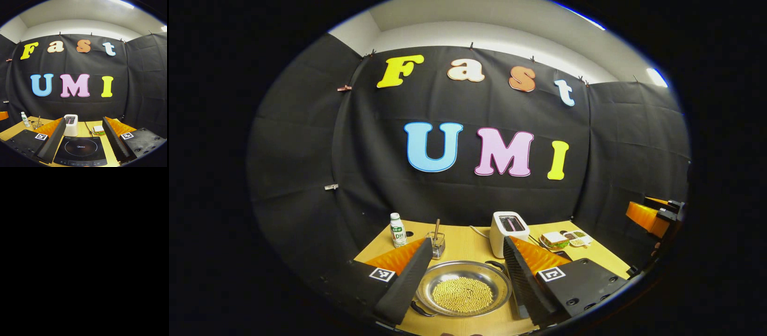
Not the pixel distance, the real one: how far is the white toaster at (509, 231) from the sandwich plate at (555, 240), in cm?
Approx. 27.6cm.

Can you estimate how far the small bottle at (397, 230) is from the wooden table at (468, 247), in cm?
Approx. 33.0cm.

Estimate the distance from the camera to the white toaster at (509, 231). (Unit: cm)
Approx. 52.8cm.

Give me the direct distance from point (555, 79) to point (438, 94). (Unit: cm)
Approx. 96.7cm.

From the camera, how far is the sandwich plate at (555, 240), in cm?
Approx. 55.8cm.

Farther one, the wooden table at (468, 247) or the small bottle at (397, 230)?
The wooden table.

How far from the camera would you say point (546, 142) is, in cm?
Approx. 89.6cm.

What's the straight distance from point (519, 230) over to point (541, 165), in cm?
Approx. 57.4cm.

